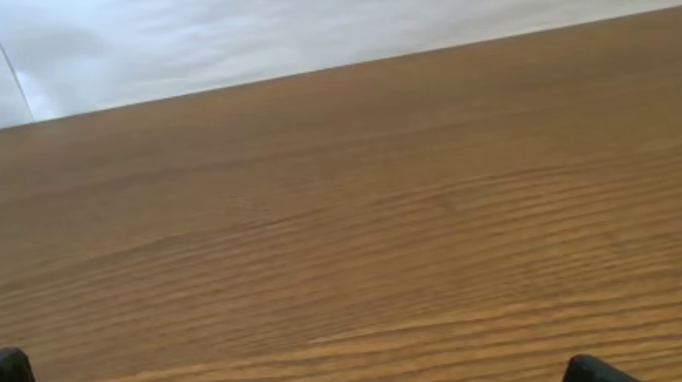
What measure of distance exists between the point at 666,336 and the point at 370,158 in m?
0.243

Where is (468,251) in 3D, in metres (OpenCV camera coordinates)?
(0.080, 0.039, 0.352)

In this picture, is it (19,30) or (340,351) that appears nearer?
(340,351)

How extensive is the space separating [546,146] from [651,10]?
1.114ft

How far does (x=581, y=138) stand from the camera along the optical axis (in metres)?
0.453

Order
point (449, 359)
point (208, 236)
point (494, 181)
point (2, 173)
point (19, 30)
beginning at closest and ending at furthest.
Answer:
1. point (449, 359)
2. point (208, 236)
3. point (494, 181)
4. point (2, 173)
5. point (19, 30)

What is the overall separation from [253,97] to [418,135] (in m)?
0.197

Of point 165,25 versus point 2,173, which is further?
point 165,25

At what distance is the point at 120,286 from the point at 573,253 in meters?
0.290

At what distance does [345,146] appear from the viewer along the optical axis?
18.78 inches

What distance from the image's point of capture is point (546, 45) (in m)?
0.613

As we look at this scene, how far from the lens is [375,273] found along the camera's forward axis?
13.50 inches

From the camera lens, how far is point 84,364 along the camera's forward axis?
0.299 meters

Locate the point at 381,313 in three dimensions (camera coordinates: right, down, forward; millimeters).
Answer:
(23, 71, 315)

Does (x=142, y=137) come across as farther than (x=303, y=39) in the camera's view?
No

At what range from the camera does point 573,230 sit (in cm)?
36.2

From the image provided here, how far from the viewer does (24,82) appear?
56.3 centimetres

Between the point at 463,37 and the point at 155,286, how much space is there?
452 mm

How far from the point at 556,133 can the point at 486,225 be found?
137 millimetres

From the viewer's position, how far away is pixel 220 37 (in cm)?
58.1

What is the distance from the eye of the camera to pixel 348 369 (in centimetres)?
28.4

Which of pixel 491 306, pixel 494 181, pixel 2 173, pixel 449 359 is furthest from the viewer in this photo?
pixel 2 173

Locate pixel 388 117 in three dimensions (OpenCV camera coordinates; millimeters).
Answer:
(43, -68, 516)
